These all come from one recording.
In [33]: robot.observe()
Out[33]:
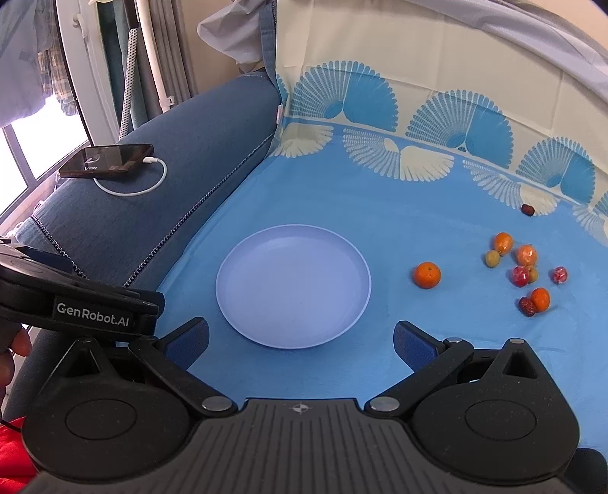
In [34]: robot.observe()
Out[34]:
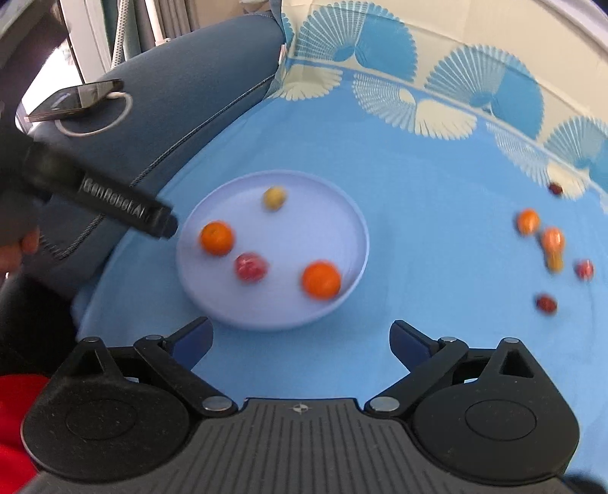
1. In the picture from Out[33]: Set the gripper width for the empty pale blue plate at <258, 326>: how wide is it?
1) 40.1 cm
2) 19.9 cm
2) 19.9 cm
